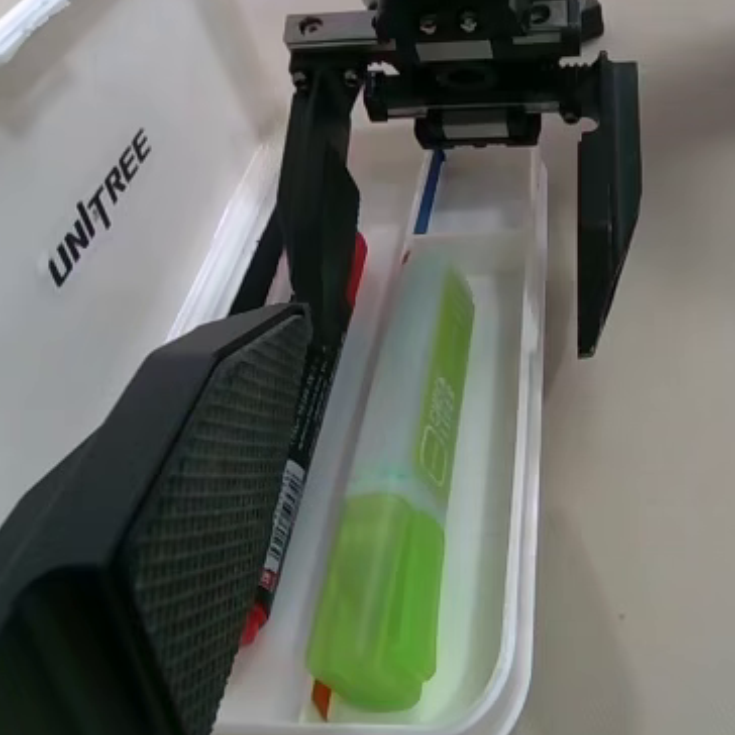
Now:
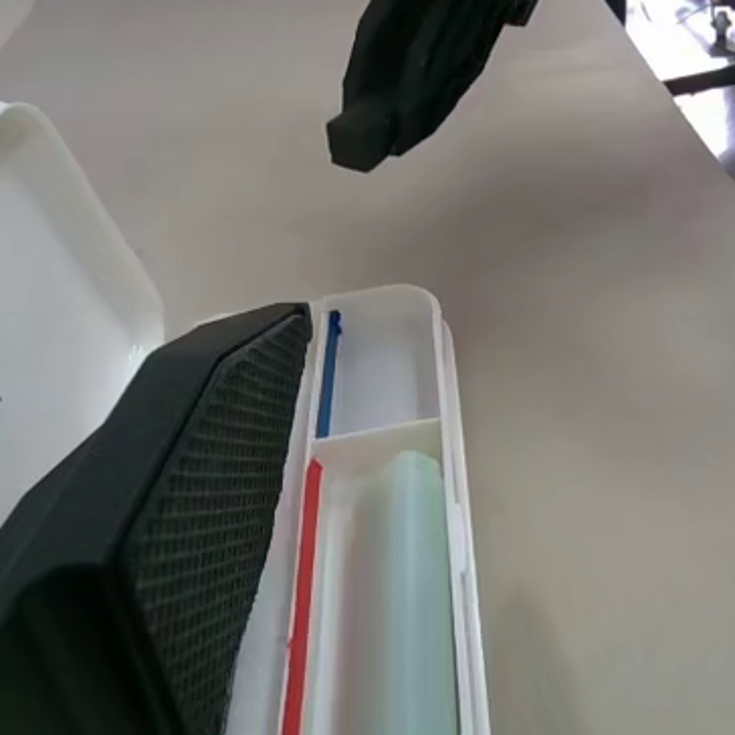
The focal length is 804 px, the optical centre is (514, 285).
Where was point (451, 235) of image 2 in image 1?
hidden
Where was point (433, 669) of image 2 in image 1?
[497, 430]
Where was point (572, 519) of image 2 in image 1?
[643, 331]
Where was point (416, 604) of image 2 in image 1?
[489, 379]
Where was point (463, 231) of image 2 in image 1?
hidden
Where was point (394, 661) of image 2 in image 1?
[463, 420]
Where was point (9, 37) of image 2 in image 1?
out of view
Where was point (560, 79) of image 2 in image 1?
out of view
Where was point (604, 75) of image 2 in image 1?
out of view
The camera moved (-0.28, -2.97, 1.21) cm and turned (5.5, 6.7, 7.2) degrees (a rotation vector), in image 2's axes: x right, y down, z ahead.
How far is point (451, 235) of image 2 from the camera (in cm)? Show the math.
Match in image 1: hidden, so can't triangulate
Estimated depth ≈ 30.9 cm
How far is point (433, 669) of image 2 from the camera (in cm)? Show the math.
Match in image 1: (497, 430)
Lens distortion: small
Corrected for the turn = (497, 430) rotated by (-5.5, -6.7, -7.2) degrees = (425, 520)
Shift in y = 520 - 669 = -149 px
Pixels from centre = 520 - 285 = 235 px
Depth = (focal length * move down - pixels from centre * move ahead) / shift = (804 * (-2.97) - 235 * 1.21) / (-149) = (-2387.88 - 284.35) / (-149) = -2672.23 / (-149) = 17.9 cm
